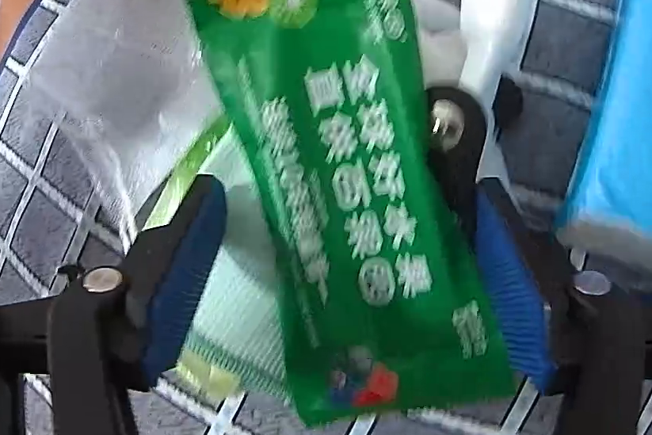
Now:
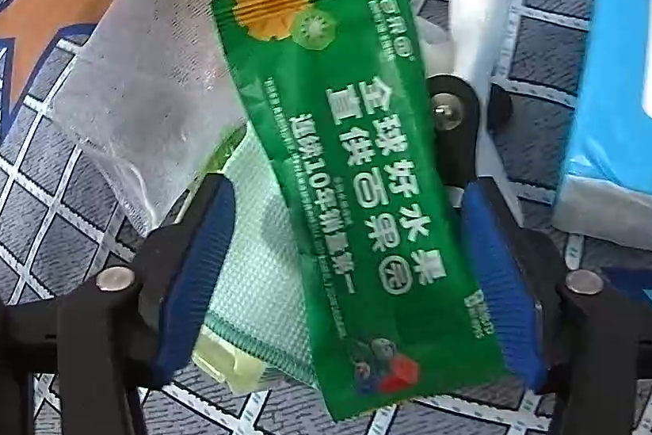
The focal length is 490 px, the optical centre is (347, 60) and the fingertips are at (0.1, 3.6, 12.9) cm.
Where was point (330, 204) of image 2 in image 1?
[304, 200]
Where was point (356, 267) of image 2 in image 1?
[332, 273]
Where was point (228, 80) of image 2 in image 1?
[203, 58]
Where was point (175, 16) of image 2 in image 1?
out of view
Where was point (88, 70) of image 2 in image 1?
[69, 35]
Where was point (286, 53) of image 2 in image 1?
[261, 32]
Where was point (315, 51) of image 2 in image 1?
[293, 30]
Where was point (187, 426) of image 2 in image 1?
[165, 417]
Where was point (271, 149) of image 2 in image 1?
[245, 137]
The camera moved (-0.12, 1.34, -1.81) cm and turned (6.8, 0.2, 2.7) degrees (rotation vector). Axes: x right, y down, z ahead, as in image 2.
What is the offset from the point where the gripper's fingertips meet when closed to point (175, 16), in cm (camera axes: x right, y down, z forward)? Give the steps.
Same point in image 1: out of view, so can't triangulate
Estimated depth ≈ 16.3 cm
Right of the camera ≈ -6.0 cm
Down from the camera ≈ -1.5 cm
From the fingertips = (right, down, depth) − fingertips = (-6.0, -1.5, 16.3) − (0.1, 3.6, 12.9) = (-6.1, -5.1, 3.4) cm
Would closing now pinch that exact spot? no
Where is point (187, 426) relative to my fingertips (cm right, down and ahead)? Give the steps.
Same point in image 1: (165, 417)
Lens distortion: too large to triangulate
Estimated depth ≈ 13.5 cm
Right of the camera ≈ -5.9 cm
Down from the camera ≈ 13.4 cm
From the fingertips = (right, down, depth) − fingertips = (-5.9, 13.4, 13.5) − (0.1, 3.6, 12.9) = (-6.0, 9.8, 0.6) cm
Would closing now pinch that exact spot? no
